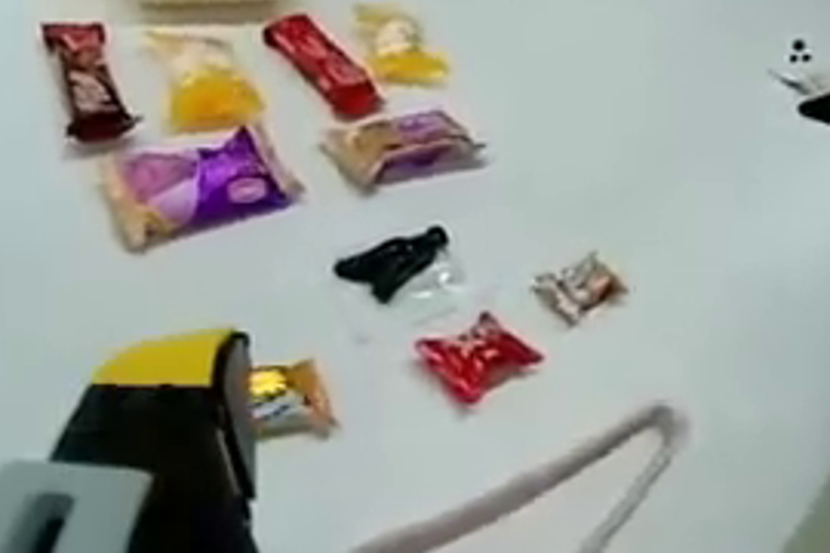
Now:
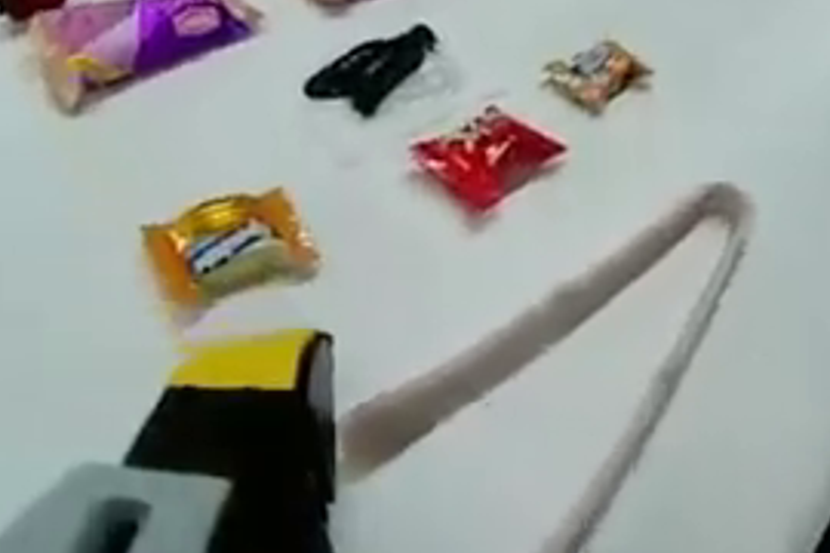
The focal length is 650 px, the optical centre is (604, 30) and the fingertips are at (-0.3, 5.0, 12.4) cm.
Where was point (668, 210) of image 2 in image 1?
[616, 421]
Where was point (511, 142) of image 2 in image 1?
[499, 350]
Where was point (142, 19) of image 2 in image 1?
[201, 183]
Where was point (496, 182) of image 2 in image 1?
[482, 381]
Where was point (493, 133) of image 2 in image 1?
[485, 343]
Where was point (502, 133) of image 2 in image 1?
[492, 343]
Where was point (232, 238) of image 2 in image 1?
[272, 402]
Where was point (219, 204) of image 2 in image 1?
[265, 372]
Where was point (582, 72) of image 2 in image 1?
[566, 287]
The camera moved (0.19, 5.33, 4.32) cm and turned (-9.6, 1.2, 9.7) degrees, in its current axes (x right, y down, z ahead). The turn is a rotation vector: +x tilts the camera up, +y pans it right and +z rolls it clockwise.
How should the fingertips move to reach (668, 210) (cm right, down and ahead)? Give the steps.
In image 1: (616, 421)
Lens distortion: too large to triangulate
Estimated depth ≈ 20.5 cm
Right of the camera ≈ 2.1 cm
Down from the camera ≈ 5.9 cm
From the fingertips = (right, down, depth) - fingertips = (2.1, 5.9, 20.5) - (-0.3, 5.0, 12.4) = (2.4, 0.9, 8.1) cm
Between the fingers? no
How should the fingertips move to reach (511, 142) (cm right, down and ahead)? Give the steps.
In image 1: (499, 350)
Lens distortion: too large to triangulate
Estimated depth ≈ 20.0 cm
Right of the camera = (x - centre x) * depth / focal length = (511 - 604) * 20.0 / 650 = -2.9 cm
Down from the camera = (y - centre y) * depth / focal length = (142 - 30) * 20.0 / 650 = 3.4 cm
From the fingertips = (right, down, depth) - fingertips = (-2.9, 3.4, 20.0) - (-0.3, 5.0, 12.4) = (-2.6, -1.6, 7.6) cm
Between the fingers? no
